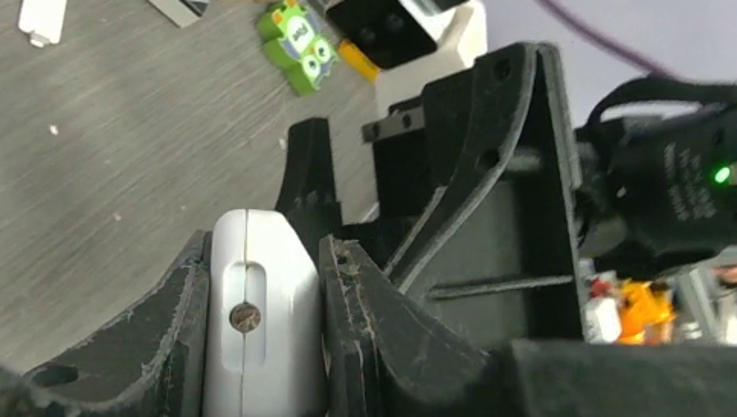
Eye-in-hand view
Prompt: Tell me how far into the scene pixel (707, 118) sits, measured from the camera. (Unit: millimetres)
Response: 264 millimetres.

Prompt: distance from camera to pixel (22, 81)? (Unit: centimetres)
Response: Close to 33.8 centimetres.

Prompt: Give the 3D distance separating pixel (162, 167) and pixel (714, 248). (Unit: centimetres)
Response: The distance is about 30.0 centimetres.

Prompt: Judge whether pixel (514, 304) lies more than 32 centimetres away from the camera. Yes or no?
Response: no

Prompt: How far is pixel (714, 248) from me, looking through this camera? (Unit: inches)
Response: Close to 10.7 inches.

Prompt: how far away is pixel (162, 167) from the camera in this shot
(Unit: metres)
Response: I'd estimate 0.408 metres.

